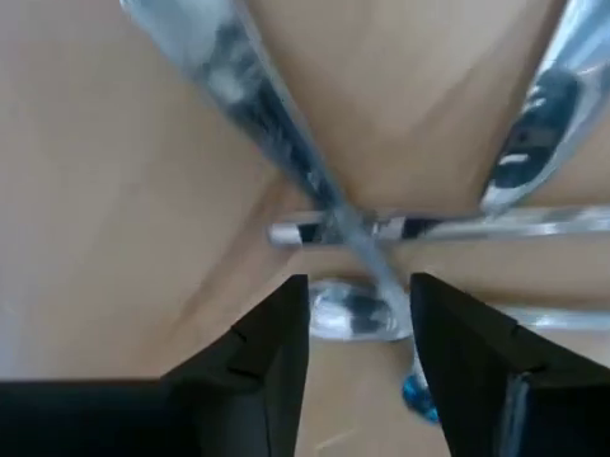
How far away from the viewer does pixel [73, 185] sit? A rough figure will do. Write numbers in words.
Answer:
one hundred thirteen millimetres
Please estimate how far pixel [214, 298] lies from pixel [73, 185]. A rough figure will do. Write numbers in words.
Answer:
fifty millimetres
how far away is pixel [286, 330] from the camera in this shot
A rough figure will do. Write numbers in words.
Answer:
seventy-three millimetres
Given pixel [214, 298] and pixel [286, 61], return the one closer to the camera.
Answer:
pixel [286, 61]
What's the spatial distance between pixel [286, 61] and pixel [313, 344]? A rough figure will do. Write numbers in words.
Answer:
eighty-six millimetres
